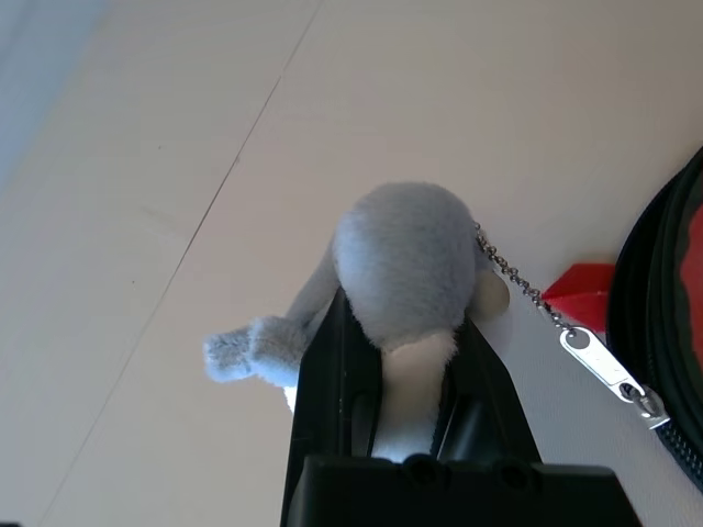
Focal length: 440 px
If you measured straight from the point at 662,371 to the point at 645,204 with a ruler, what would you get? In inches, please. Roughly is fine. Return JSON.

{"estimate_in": 2}

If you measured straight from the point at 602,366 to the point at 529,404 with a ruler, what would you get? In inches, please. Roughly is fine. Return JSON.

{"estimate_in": 1}

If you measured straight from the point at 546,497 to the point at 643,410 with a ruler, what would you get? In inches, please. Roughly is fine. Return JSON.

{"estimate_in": 4}

